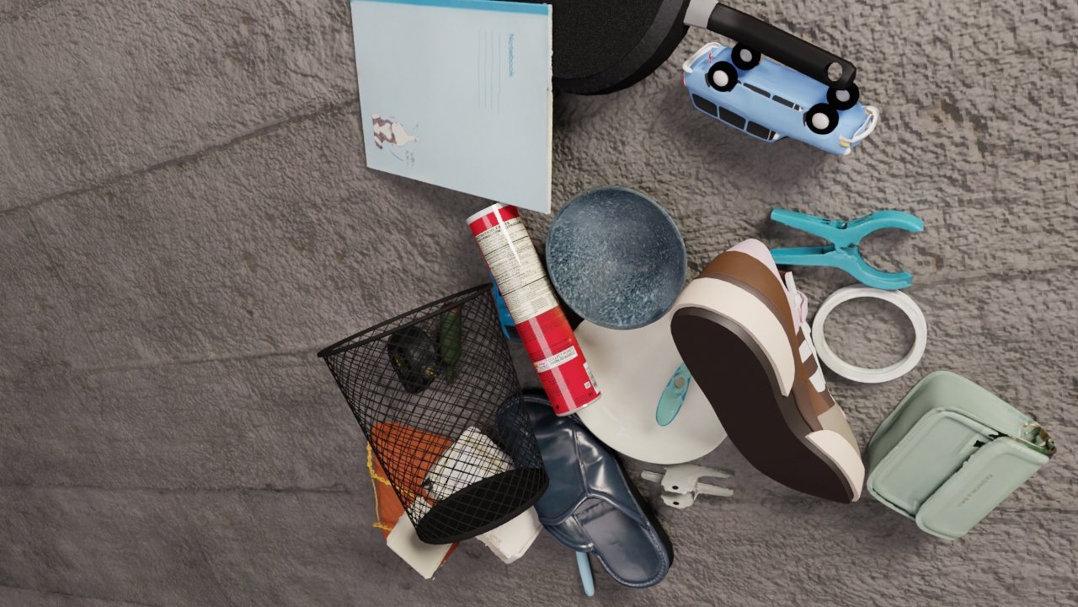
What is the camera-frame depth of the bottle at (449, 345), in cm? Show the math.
Edge pixels: (450, 309), (449, 383)
Physical span across the view: about 8.5 cm
Span in the image = sqrt((450 - 449)^2 + (383 - 309)^2) = 74 px
Focal length: about 770 px
Distance from the camera = focal length * physical span / span in the image = 770 * 8.5 / 74 = 88.4 cm
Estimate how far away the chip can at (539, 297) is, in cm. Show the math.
Edge pixels: (488, 206), (581, 409)
Physical span across the view: about 22.2 cm
Span in the image = sqrt((581 - 488)^2 + (409 - 206)^2) = 223 px
Distance from the camera = focal length * physical span / span in the image = 770 * 22.2 / 223 = 76.7 cm
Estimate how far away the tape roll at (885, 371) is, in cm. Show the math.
Edge pixels: (811, 333), (927, 333)
Physical span across the view: about 10.3 cm
Span in the image = 927 - 811 = 116 px
Distance from the camera = focal length * physical span / span in the image = 770 * 10.3 / 116 = 68.4 cm
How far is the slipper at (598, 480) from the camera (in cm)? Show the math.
Edge pixels: (524, 392), (647, 588)
Physical span across the view: about 25.4 cm
Span in the image = sqrt((647 - 524)^2 + (588 - 392)^2) = 231 px
Distance from the camera = focal length * physical span / span in the image = 770 * 25.4 / 231 = 84.7 cm
